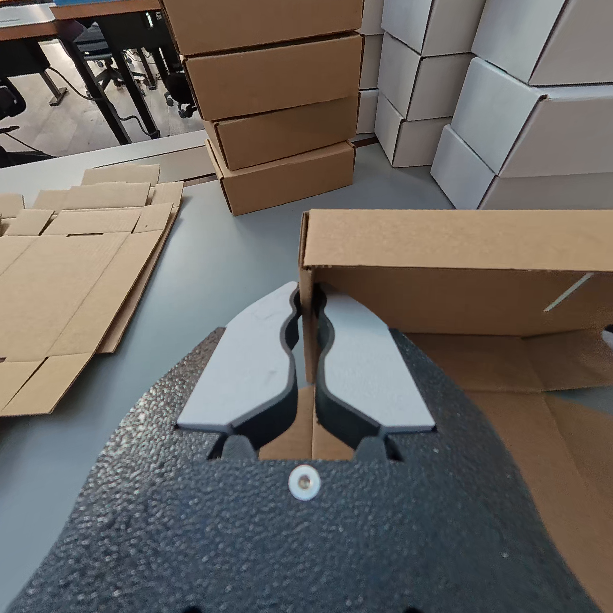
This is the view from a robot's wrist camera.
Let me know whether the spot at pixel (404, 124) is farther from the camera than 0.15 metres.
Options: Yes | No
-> Yes
